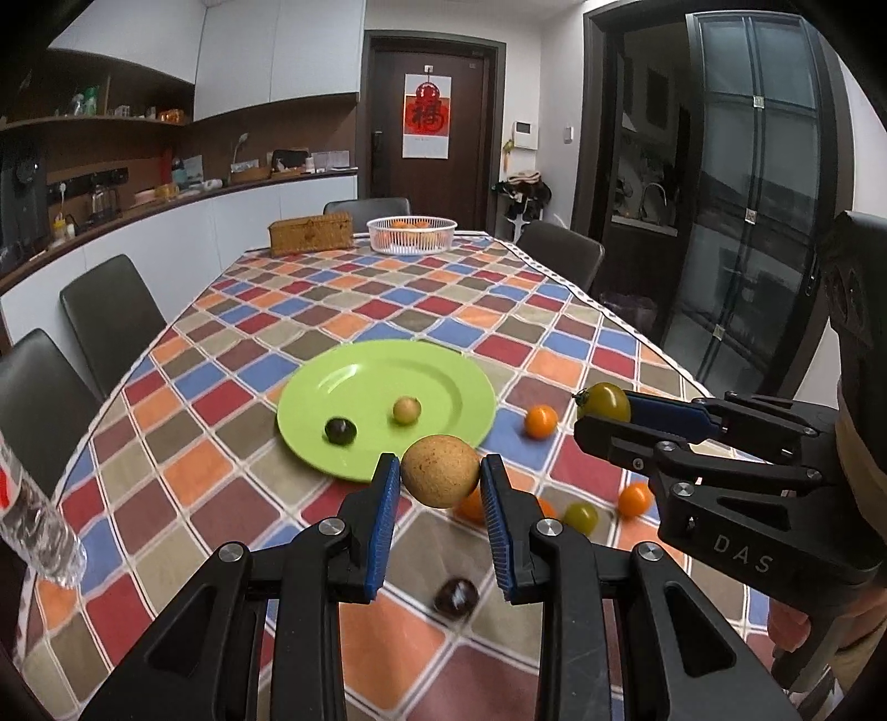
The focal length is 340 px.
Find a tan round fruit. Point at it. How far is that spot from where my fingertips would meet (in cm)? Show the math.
Where the fingertips would meet: pixel (438, 465), depth ~ 13.1 cm
Tan round fruit: pixel (441, 470), depth ~ 11.2 cm
Ahead = object depth - fingertip depth = 11.2 - 13.1 = -1.9 cm
Right of the fingertips ~ 0.1 cm
Down from the fingertips ~ -0.3 cm
Total distance = sqrt(ahead**2 + right**2 + down**2) = sqrt((-1.9)**2 + 0.1**2 + (-0.3)**2) = 1.9 cm
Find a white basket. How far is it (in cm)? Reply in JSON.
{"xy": [412, 234], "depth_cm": 82.3}
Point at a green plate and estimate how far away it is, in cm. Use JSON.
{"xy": [438, 369], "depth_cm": 39.2}
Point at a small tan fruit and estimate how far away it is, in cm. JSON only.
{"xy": [406, 411], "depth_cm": 31.4}
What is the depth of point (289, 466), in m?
0.278
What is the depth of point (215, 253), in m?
1.593
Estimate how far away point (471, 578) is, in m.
0.204
